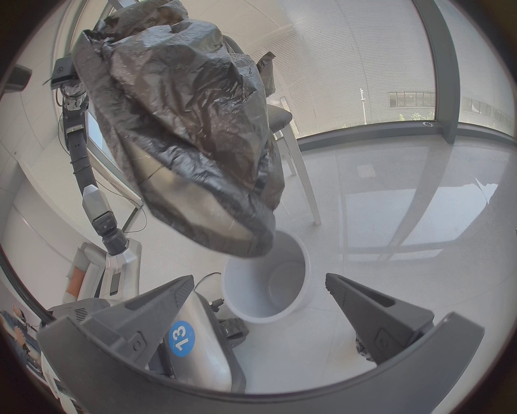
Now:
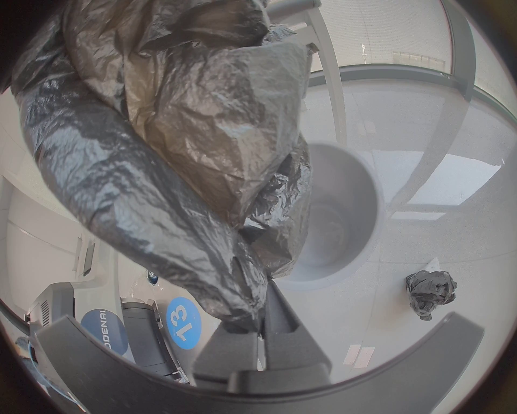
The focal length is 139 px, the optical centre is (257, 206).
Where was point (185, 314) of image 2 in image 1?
[184, 332]
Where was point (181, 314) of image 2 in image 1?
[181, 332]
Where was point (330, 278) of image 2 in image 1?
[273, 319]
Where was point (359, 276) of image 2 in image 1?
[321, 322]
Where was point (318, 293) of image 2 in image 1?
[287, 332]
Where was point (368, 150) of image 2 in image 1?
[342, 216]
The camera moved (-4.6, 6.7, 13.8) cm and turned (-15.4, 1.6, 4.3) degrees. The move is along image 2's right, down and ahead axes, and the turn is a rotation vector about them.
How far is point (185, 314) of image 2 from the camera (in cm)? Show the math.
In image 1: (184, 332)
Lens distortion: too large to triangulate
Depth by eye ≈ 19.5 cm
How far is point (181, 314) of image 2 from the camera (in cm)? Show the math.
In image 1: (181, 332)
Lens distortion: too large to triangulate
Depth by eye ≈ 19.7 cm
